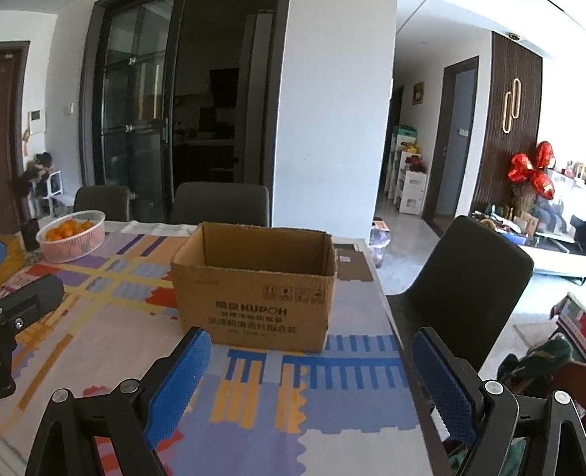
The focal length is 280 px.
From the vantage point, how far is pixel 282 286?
1.158ft

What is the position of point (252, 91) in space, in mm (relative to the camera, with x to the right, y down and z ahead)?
(-262, -910, 1527)

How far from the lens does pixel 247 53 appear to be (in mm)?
1473

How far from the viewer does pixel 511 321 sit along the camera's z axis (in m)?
1.464

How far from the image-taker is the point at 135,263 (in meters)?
0.629

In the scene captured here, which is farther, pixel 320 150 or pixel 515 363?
pixel 320 150

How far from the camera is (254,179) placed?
66.99 inches

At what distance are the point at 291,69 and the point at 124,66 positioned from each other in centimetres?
126.1

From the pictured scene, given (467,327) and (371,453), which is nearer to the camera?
(371,453)

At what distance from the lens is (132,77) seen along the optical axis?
145.6 centimetres

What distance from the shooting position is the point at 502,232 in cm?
183.3

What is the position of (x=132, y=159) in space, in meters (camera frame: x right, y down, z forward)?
(-1.178, -0.576, 1.712)

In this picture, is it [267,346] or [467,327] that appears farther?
[467,327]

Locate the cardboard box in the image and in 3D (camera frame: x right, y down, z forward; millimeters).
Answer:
[258,289], at (-46, 67, 358)

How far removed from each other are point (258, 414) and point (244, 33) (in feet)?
6.384

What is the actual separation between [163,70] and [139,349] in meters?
1.756

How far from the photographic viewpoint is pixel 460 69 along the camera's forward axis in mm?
2325

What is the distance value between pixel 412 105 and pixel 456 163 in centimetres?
146.4
